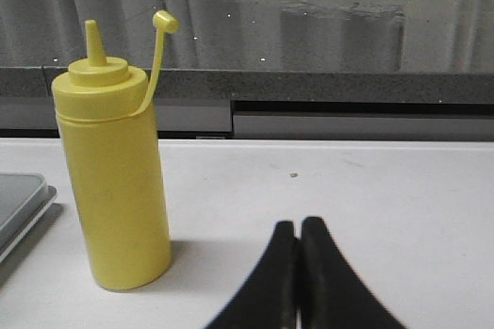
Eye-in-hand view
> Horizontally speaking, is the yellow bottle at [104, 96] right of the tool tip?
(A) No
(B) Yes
A
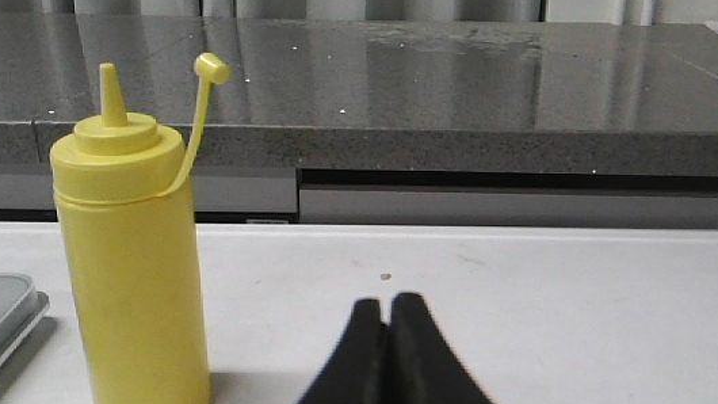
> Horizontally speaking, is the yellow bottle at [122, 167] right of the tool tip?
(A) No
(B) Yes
A
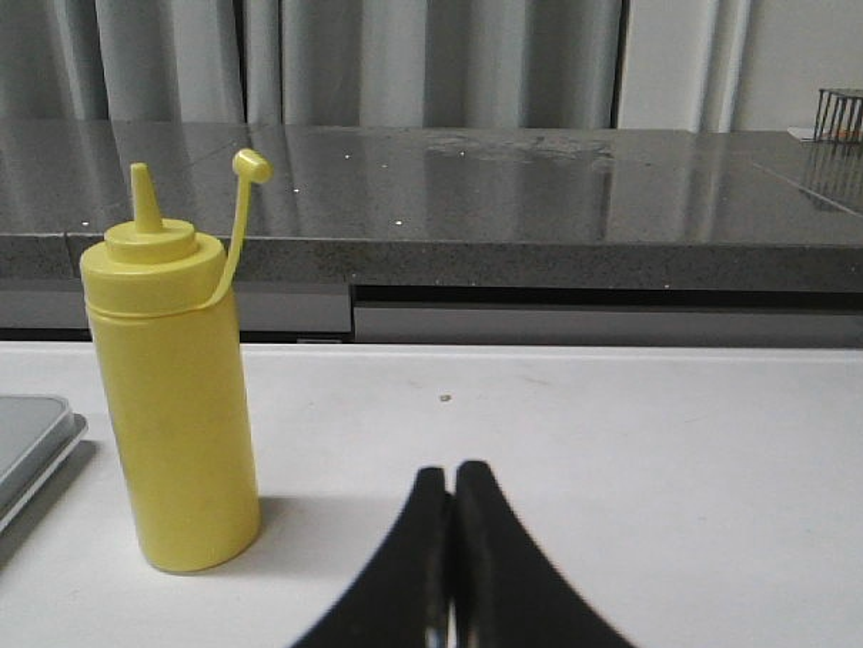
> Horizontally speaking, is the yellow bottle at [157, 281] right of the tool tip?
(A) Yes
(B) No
B
